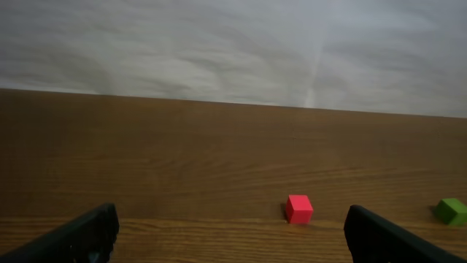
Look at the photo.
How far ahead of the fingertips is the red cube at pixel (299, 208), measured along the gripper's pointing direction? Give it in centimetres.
16.1 centimeters.

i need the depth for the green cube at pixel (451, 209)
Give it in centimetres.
33.3 centimeters.

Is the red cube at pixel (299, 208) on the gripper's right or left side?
Right.

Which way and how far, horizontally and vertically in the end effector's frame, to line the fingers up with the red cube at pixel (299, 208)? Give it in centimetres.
8.6 centimeters to the right / 14.9 centimeters down.

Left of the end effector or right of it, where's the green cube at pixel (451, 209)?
Right.

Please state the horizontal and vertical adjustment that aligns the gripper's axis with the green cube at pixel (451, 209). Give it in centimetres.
31.0 centimeters to the right / 17.1 centimeters down.

